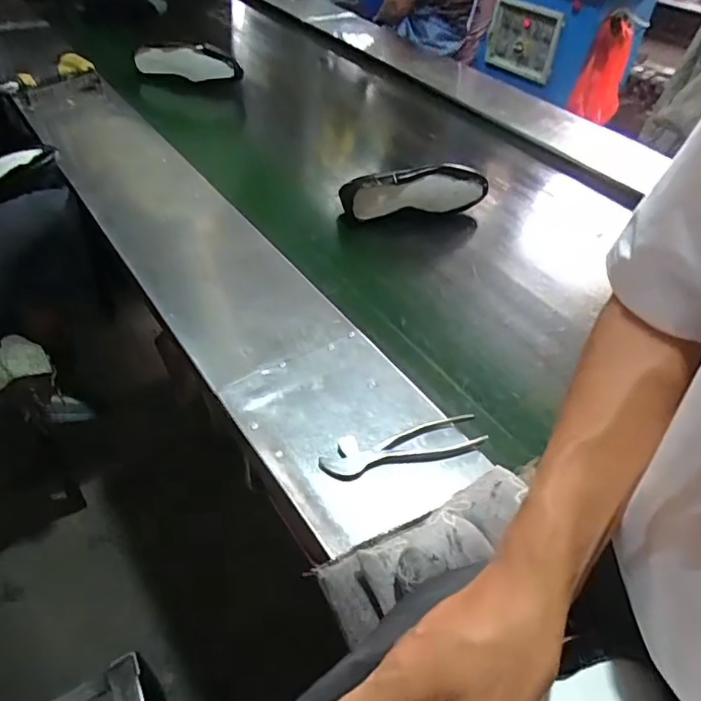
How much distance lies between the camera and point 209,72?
4.624 ft

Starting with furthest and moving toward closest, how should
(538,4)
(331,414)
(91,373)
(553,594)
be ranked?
1. (538,4)
2. (91,373)
3. (331,414)
4. (553,594)

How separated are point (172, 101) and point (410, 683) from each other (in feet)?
4.93

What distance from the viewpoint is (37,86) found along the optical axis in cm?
124.5

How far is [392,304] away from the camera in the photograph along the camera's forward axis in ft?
2.86

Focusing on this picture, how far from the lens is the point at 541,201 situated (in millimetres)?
1153

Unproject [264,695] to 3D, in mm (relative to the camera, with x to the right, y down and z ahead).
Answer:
(-191, 763, 1218)

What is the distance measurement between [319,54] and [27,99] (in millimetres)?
890

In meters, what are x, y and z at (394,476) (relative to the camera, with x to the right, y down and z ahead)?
(0.050, 0.144, 0.630)

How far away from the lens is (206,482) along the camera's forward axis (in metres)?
1.43

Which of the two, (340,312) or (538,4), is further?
(538,4)

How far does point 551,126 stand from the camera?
1353 mm

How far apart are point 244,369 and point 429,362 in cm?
26.6

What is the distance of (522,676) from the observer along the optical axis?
257mm

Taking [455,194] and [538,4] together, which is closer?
[455,194]

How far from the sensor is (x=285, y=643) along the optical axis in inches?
49.83

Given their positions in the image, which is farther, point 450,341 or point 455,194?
point 455,194

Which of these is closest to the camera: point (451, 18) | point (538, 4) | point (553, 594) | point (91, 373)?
point (553, 594)

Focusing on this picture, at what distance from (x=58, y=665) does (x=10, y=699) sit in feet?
0.32

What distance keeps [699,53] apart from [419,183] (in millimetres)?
1277

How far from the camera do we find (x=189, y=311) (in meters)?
0.78

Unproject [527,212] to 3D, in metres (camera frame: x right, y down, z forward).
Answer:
(0.366, -0.285, 1.139)

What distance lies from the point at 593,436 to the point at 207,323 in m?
0.57
